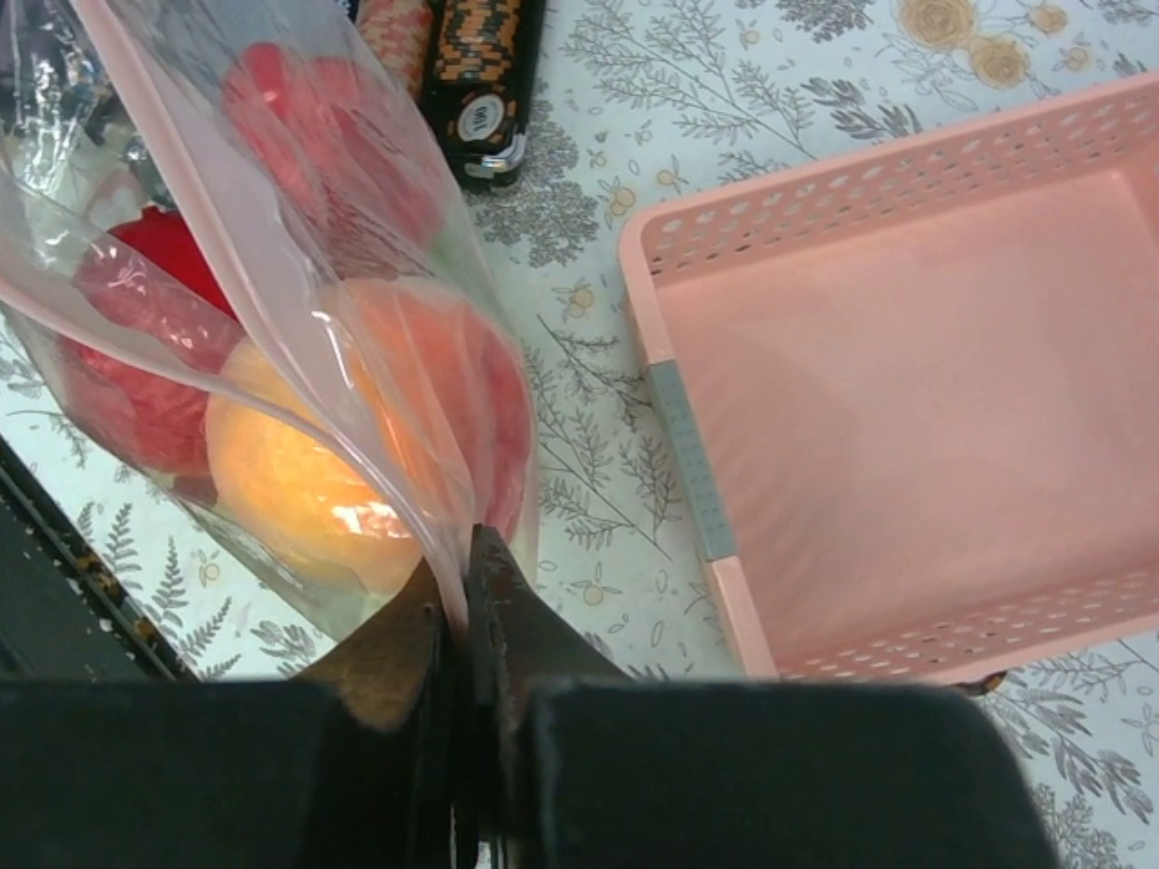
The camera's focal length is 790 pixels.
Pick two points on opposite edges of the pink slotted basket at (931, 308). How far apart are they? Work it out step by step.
Physical size ≈ 21.0 cm
Edges: (918, 136), (1057, 652)
Apparent size = sqrt((1057 - 918)^2 + (652 - 136)^2) = 534 px
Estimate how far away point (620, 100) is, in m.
0.422
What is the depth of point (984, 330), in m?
0.388
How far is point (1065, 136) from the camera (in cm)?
34.8
